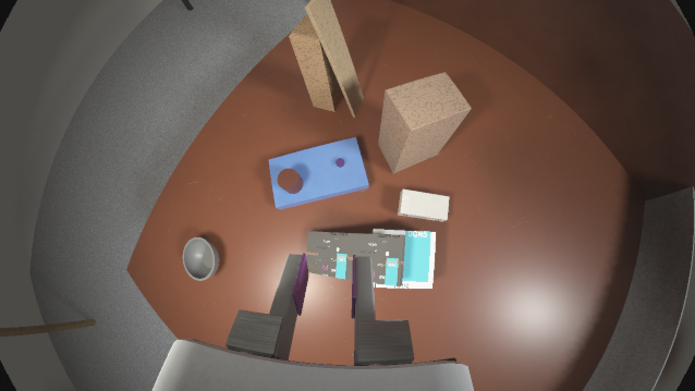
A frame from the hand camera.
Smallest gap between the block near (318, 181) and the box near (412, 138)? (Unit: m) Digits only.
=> 0.039
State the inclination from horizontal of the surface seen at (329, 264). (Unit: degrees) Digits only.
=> 29
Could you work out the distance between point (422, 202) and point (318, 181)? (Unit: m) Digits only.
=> 0.179
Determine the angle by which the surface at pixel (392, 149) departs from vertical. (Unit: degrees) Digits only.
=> 0
